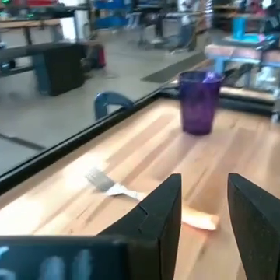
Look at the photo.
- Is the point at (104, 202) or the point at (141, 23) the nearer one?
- the point at (104, 202)
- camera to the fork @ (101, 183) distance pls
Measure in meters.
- 0.385 m
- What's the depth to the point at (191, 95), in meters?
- 0.466 m
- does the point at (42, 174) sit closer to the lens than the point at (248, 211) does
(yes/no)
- no
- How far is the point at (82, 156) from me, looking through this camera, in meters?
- 0.456 m
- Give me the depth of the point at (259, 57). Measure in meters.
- 1.372 m
